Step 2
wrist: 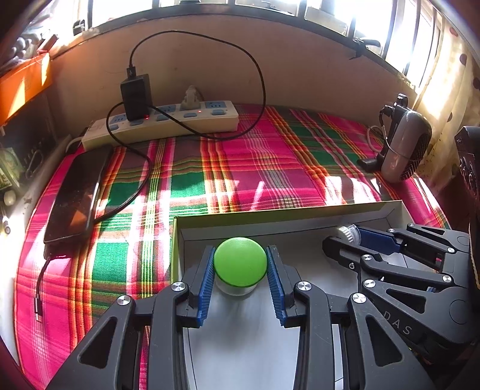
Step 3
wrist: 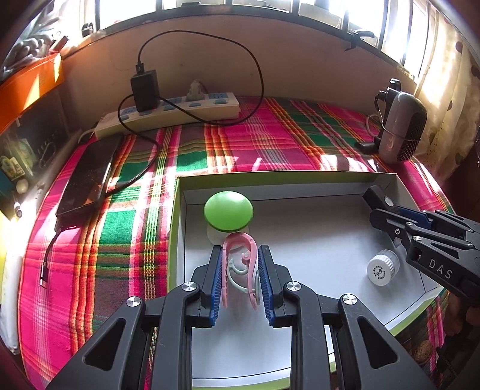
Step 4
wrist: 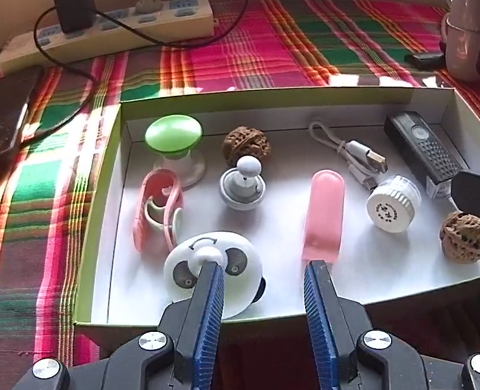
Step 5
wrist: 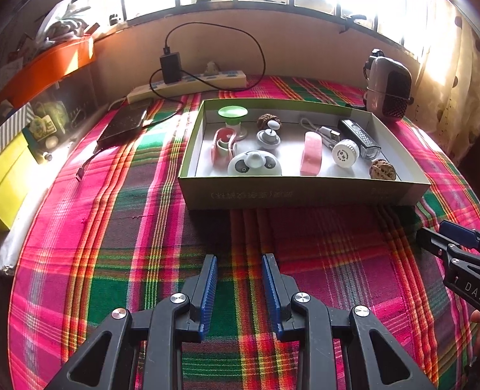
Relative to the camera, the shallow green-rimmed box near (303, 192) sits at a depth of 13.5 centimeters.
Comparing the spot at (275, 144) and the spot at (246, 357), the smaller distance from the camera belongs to the spot at (246, 357).
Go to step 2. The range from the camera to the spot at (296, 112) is 35.2 centimeters.
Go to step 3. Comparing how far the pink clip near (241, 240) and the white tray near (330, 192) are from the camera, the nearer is the pink clip.
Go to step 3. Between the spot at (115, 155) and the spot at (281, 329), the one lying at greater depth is the spot at (115, 155).
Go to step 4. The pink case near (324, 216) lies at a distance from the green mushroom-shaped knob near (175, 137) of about 9.1 centimeters.
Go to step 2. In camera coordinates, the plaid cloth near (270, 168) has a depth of 21.9 centimeters.
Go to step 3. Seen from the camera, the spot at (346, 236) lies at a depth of 14.8 centimeters.
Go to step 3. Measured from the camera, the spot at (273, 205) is 16.5 centimeters away.
